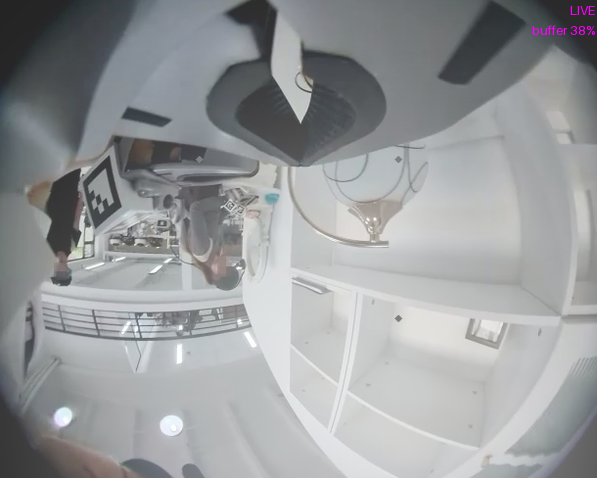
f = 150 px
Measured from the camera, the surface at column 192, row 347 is 10.5 ft away.
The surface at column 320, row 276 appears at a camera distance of 1.4 ft.
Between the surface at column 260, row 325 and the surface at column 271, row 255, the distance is 2.9 ft.
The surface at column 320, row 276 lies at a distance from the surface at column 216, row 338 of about 16.4 ft.
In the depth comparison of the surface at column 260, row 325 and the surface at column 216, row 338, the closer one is the surface at column 260, row 325.
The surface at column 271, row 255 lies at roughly 4.3 ft from the camera.
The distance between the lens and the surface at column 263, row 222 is 4.7 ft.
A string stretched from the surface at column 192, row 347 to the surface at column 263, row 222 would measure 15.3 ft.
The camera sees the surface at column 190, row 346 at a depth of 10.4 ft.
